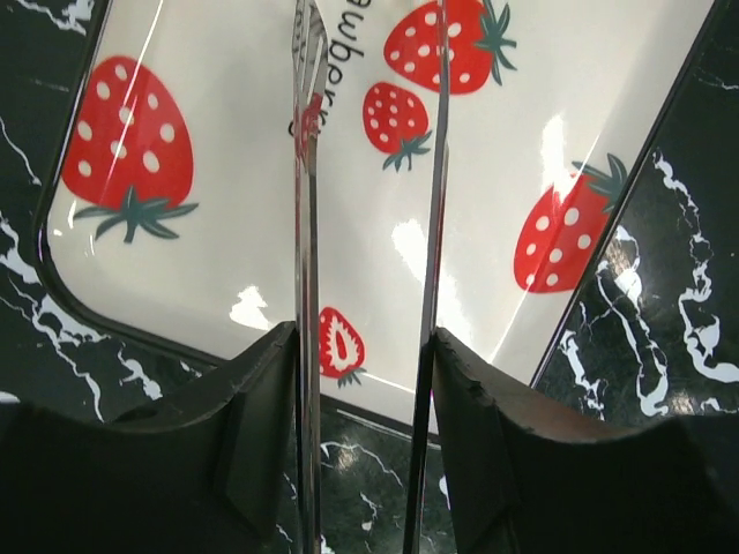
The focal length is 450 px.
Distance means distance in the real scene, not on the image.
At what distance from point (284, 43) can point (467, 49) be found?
0.294ft

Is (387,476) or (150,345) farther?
(387,476)

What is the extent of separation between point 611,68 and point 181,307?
0.252 metres

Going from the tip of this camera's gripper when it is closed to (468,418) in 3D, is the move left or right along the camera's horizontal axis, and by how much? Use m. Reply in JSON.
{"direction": "right", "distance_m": 0.023}

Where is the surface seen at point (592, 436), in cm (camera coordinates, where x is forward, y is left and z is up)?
(6.3, -3.2, -2.2)

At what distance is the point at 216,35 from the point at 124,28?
41 mm

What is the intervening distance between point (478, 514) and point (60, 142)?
0.231 m

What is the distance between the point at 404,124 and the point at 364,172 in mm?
32

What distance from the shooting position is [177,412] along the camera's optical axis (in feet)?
0.250

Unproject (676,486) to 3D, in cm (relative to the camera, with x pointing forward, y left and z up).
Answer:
(3.7, -2.6, -1.7)

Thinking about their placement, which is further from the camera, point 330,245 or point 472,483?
point 330,245

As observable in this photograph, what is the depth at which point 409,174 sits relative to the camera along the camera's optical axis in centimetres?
23.2

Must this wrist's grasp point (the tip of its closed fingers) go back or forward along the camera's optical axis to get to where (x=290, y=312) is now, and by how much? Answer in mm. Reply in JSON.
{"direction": "forward", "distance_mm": 91}

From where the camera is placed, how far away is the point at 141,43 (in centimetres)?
20.9

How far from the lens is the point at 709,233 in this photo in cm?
25.1

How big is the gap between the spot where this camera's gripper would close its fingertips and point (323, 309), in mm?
95

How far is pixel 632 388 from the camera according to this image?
266 mm

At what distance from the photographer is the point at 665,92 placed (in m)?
0.222

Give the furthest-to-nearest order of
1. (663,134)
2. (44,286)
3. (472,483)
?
(663,134), (44,286), (472,483)

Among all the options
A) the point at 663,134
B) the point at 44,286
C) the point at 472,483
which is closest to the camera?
the point at 472,483

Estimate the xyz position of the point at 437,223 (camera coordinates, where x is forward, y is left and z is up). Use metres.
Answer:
(0.237, -0.035, 0.030)

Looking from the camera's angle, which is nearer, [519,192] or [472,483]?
[472,483]

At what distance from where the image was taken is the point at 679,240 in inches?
9.87

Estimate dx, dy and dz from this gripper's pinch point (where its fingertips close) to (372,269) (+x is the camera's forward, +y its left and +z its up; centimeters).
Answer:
(9.0, -0.3, 2.5)

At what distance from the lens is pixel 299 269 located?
9.24 inches

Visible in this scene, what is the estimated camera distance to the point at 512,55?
0.223m

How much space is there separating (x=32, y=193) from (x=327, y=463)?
213 mm
